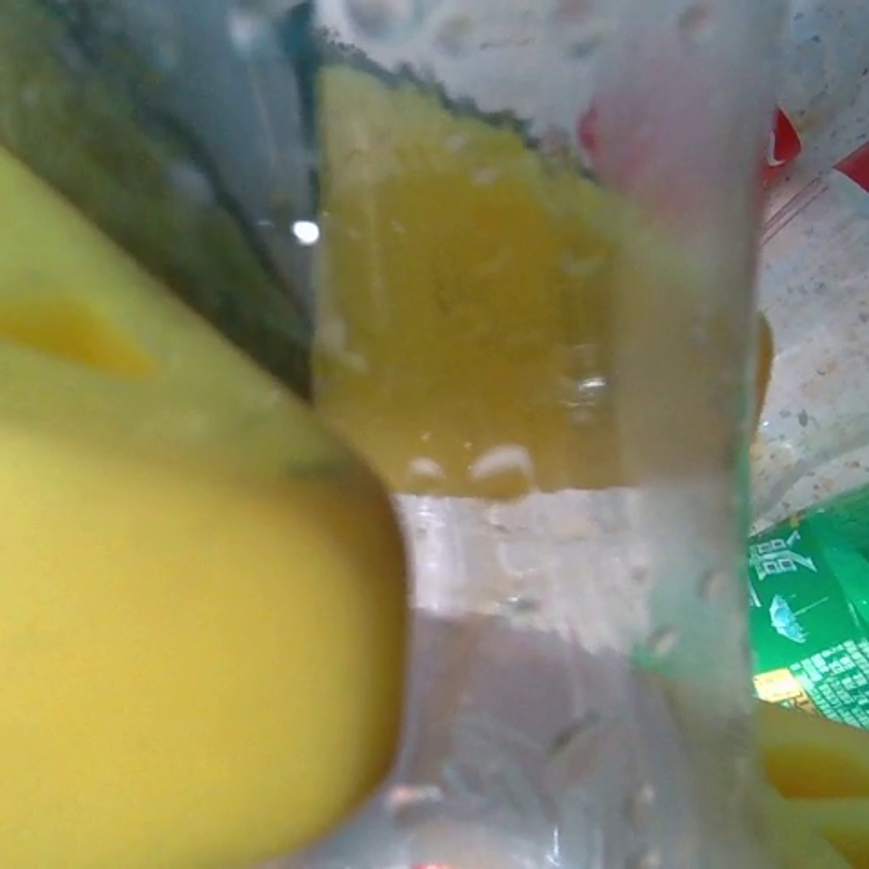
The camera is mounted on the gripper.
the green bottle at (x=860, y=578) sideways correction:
right by 10 cm
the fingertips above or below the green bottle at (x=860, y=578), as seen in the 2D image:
below
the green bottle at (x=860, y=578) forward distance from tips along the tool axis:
6 cm
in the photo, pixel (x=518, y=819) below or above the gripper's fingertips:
below
